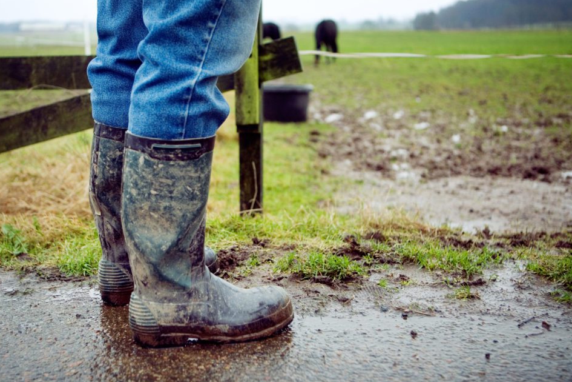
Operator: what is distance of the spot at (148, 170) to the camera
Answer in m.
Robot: It's about 1.28 meters away.
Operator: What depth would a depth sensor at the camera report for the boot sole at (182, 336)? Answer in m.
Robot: It's about 1.35 meters away.
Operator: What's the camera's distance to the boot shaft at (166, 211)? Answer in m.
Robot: 1.30 meters or so.
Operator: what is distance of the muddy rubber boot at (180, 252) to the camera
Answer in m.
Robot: It's 1.32 meters away.
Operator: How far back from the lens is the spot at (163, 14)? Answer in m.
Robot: The spot at (163, 14) sits about 1.25 meters away.
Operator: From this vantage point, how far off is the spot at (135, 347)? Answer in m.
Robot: About 1.36 meters.
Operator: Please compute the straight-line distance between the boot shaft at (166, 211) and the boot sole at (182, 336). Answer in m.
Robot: Somewhere around 0.24 meters.
